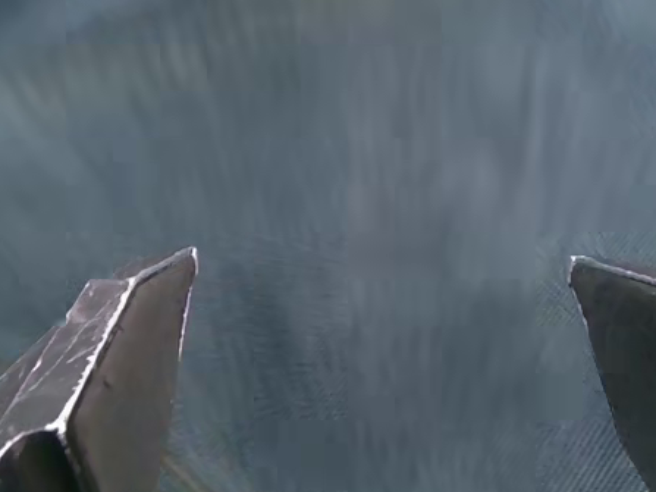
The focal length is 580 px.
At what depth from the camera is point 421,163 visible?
0.154 m

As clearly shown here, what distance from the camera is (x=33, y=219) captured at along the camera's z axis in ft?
0.476

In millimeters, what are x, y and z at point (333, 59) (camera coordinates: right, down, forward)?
(2, -52, 160)

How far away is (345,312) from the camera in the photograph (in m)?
0.143

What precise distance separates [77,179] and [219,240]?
0.132ft

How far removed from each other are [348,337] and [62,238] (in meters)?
0.075

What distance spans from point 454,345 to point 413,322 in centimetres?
1.1

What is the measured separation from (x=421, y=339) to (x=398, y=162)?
47mm

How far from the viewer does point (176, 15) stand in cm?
16.5

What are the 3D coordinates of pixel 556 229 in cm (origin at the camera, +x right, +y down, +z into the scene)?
(6.0, -0.4, 15.0)

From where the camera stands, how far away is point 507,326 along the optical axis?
0.142 m

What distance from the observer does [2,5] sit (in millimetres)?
152

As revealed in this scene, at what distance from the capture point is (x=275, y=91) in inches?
6.25

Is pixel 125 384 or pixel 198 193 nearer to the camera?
pixel 125 384

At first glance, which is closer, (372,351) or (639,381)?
(639,381)

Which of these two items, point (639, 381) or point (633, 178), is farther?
point (633, 178)

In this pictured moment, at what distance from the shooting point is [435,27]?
6.43 inches

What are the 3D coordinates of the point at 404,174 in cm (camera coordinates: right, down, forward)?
(2.0, -1.9, 15.3)

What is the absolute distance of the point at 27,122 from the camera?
149mm

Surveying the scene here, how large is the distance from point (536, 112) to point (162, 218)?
4.17 inches

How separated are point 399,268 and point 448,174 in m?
0.029
